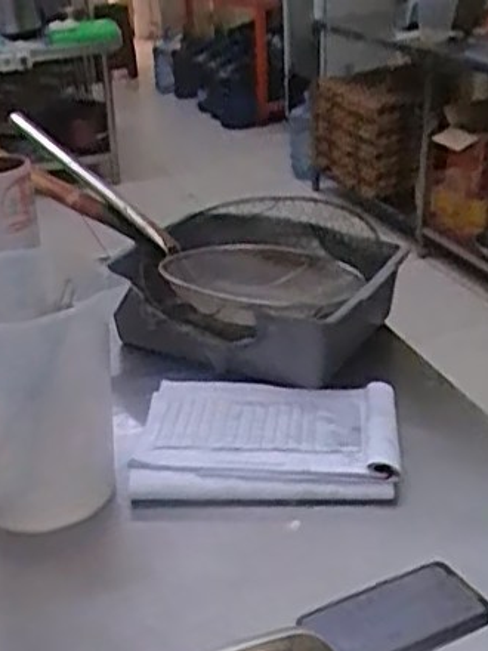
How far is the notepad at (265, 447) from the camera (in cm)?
108.3
